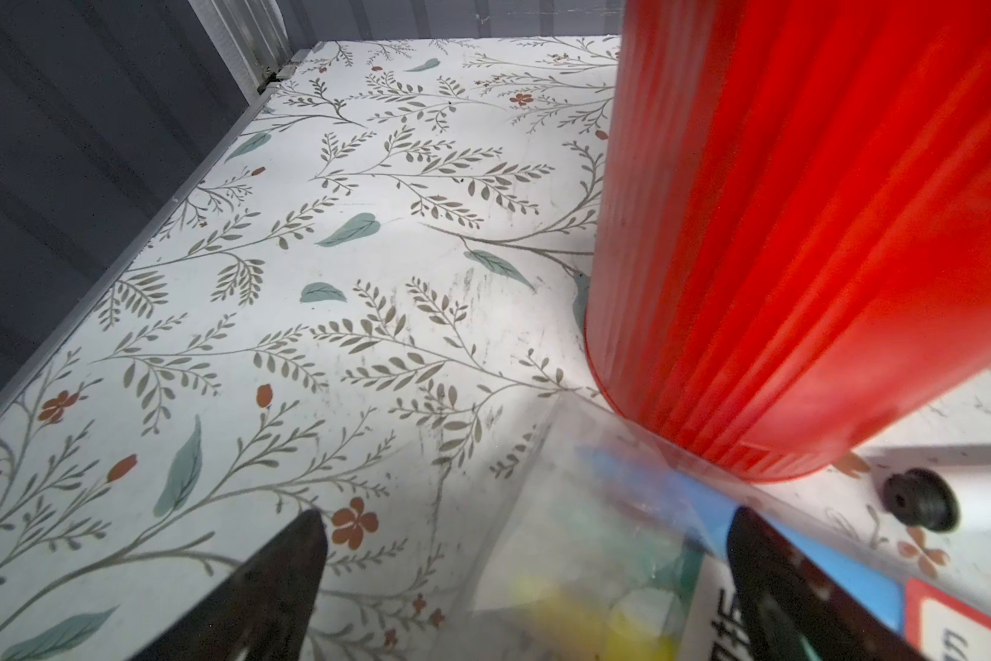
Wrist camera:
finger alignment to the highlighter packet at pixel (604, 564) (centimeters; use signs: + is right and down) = [+2.1, +1.8]
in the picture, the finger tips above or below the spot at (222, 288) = below
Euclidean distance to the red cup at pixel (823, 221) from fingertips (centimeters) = 8.3
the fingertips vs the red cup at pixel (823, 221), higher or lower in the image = lower
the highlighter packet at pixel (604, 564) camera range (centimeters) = 10.7
